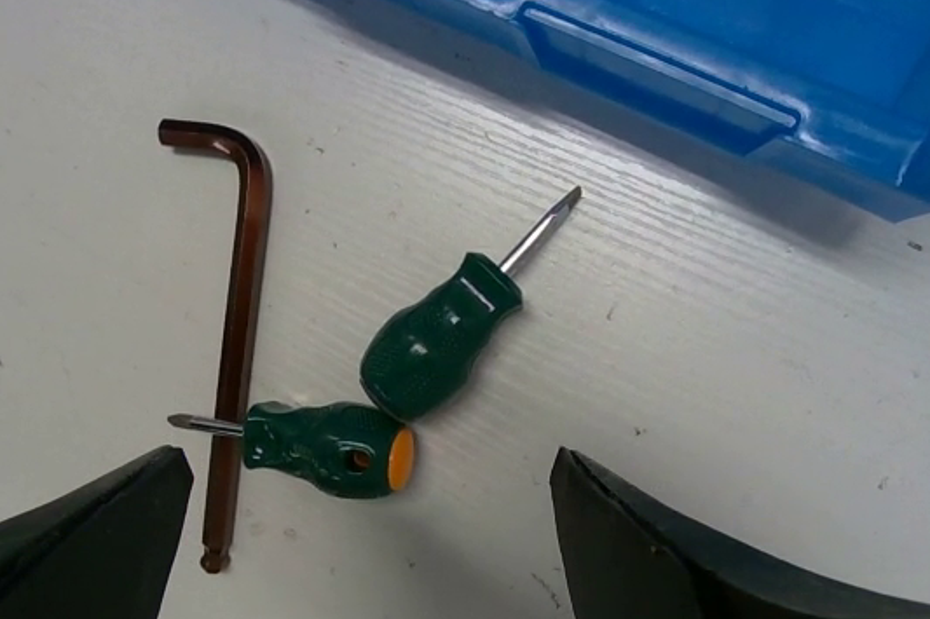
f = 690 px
Operator: Which way should the camera pan to push the hex key at x=206, y=138 out of the frame as quickly as possible: left or right? Return JSON.
Robot: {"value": "right"}
Operator: To centre the hex key at x=206, y=138 by extending the frame, which side should I extend, left or right? Return JSON.
Robot: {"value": "left"}
